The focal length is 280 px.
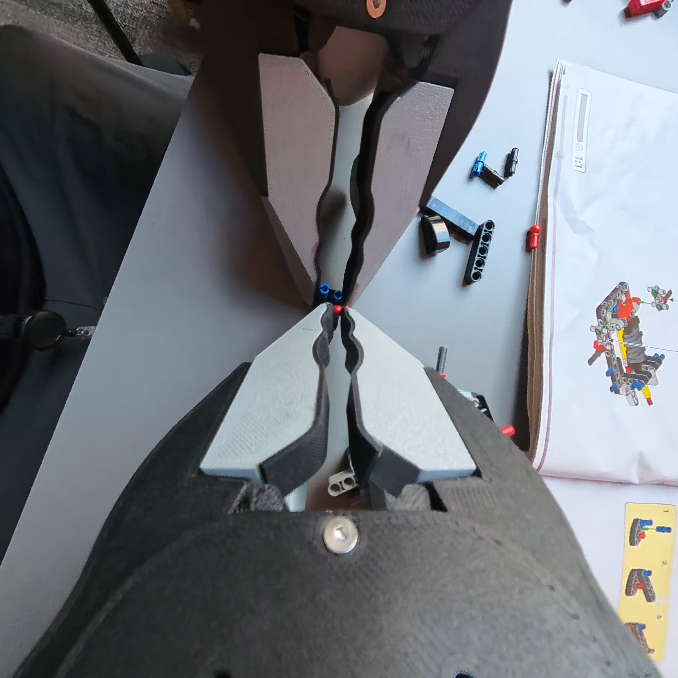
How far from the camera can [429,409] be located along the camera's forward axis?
0.263ft

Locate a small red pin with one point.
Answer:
(337,310)

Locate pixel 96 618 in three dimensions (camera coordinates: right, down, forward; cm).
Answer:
(-3.7, 4.2, 4.3)

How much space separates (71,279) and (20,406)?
0.116 m

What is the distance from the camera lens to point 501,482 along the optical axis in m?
0.062

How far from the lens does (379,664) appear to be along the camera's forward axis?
3.7 cm

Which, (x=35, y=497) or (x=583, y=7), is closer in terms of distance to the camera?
(x=35, y=497)

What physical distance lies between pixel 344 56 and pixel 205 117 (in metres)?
0.099

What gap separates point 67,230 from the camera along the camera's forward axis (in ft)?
0.844

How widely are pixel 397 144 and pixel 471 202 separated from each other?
97 mm

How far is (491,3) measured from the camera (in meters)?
0.086

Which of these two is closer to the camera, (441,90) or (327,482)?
(441,90)

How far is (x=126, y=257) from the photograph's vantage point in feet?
0.508

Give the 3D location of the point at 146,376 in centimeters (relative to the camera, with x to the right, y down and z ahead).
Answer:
(-10.5, 2.0, 15.5)

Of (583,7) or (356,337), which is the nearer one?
(356,337)

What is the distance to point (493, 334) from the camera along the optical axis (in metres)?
0.181

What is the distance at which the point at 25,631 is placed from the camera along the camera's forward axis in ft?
0.476

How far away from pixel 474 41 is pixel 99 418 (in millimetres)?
228
